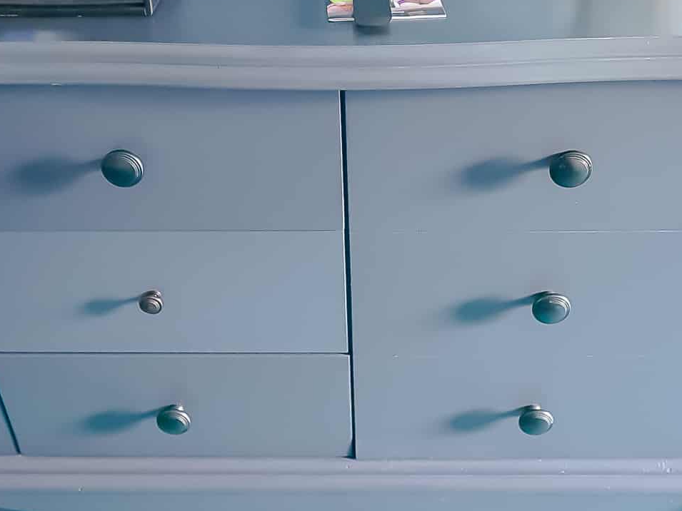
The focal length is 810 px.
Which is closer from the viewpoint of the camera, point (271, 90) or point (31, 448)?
point (271, 90)

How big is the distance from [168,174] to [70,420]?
1.45ft

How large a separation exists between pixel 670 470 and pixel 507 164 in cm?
56

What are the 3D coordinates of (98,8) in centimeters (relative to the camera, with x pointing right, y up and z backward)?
(-27, 28, -88)

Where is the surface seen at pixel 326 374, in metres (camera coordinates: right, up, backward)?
(-0.02, -0.15, -1.07)

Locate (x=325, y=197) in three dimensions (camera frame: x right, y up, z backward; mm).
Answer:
(-18, 66, -909)

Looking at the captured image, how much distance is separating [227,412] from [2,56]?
1.81ft

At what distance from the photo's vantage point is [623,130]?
854mm

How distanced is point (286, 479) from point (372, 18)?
66cm

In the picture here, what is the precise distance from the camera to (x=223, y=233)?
945 millimetres

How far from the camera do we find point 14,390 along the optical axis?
1.12 metres

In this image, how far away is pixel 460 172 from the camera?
0.89 meters

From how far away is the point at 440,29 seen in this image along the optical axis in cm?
84

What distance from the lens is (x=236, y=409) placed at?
112cm

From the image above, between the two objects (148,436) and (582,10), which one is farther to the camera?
(148,436)

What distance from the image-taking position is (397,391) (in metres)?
1.09

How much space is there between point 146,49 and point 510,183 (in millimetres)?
417

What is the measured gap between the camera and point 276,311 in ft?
3.32

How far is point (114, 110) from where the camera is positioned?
0.86 metres

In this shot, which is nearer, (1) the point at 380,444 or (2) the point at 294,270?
(2) the point at 294,270

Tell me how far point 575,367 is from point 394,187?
366mm
